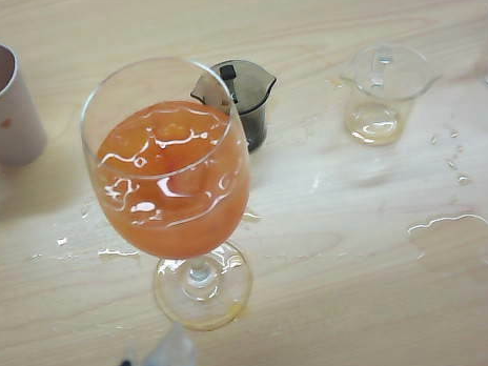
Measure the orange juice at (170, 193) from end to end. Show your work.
Actual size ≈ 7.6 cm
Opposite edges: (170, 101), (170, 258)
Apparent size = 258 - 101 = 157 px
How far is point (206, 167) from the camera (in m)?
0.202
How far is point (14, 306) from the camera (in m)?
0.378
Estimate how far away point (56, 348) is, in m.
0.356
